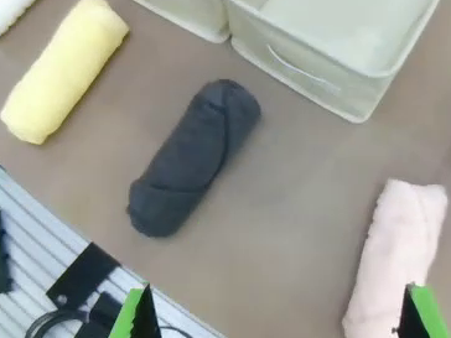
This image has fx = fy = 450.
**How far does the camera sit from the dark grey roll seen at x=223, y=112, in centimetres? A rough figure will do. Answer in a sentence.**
The dark grey roll seen at x=223, y=112 sits 52 centimetres from the camera.

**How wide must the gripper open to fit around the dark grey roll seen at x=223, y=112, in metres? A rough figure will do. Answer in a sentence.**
The true width of the dark grey roll seen at x=223, y=112 is 0.07 metres.

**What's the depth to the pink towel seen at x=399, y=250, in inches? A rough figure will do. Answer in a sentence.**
Measured from the camera, the pink towel seen at x=399, y=250 is 19 inches away.

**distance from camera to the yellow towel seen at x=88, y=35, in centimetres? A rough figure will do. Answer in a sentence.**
The range from the camera to the yellow towel seen at x=88, y=35 is 55 centimetres.

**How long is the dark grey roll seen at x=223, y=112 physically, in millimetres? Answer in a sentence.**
From one end to the other, the dark grey roll seen at x=223, y=112 is roughly 209 millimetres.

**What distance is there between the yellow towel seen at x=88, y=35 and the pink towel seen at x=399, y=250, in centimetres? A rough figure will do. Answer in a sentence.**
A straight line from the yellow towel seen at x=88, y=35 to the pink towel seen at x=399, y=250 would be 48 centimetres long.

